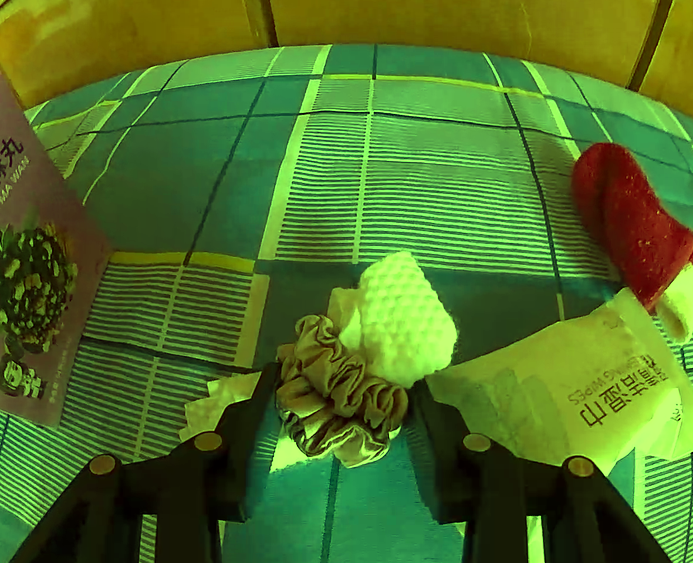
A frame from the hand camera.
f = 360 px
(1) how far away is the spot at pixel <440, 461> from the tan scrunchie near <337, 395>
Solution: 0.037 m.
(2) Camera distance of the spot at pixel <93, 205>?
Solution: 0.182 m.
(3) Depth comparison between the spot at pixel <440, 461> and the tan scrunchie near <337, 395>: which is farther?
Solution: The tan scrunchie near <337, 395>.
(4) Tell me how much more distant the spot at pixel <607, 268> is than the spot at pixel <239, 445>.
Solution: 0.074 m.
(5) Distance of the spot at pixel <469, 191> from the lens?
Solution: 0.174 m.
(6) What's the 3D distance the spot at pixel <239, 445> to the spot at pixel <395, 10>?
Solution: 0.330 m.
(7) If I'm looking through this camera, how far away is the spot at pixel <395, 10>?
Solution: 0.248 m.
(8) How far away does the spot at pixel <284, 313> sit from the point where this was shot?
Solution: 0.147 m.
